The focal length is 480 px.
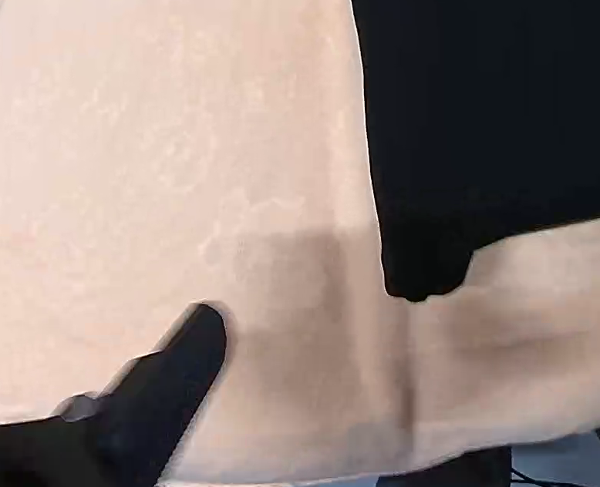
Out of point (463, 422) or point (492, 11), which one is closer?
point (492, 11)

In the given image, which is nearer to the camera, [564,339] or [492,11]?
[492,11]

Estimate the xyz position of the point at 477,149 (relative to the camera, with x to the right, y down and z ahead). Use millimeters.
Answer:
(71, -37, 174)

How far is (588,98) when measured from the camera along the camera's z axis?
0.16 m

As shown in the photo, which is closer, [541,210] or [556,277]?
[541,210]

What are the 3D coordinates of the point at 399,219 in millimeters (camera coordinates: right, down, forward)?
(41, -10, 187)

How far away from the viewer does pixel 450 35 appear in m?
0.18

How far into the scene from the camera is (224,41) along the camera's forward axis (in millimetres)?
281

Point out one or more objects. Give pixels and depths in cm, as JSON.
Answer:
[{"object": "peach blanket", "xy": [125, 108], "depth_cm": 29.2}]

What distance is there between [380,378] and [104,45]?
0.29m

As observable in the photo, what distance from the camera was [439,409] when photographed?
10.30 inches

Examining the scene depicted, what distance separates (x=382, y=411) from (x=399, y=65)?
0.20 metres

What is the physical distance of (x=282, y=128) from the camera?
0.889 ft

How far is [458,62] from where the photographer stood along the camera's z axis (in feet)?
0.57

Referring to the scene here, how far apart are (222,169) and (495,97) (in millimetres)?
166

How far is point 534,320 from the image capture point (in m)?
0.24

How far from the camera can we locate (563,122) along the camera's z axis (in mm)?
163

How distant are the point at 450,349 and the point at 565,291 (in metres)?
0.07
